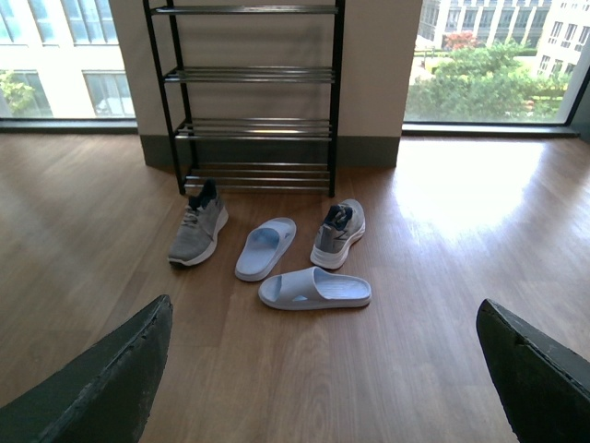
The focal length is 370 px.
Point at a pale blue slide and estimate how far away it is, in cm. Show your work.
Location: (265, 247)
Edges: (248, 236), (280, 260)
Size in the image = sqrt((280 - 248)**2 + (260 - 236)**2) = 40 px
True size ~ 10.7 cm
Depth = focal length * true size / size in the image = 370 * 10.7 / 40 = 99.0 cm
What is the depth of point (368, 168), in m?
1.381
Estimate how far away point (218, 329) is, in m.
0.751
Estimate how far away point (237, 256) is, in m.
0.946
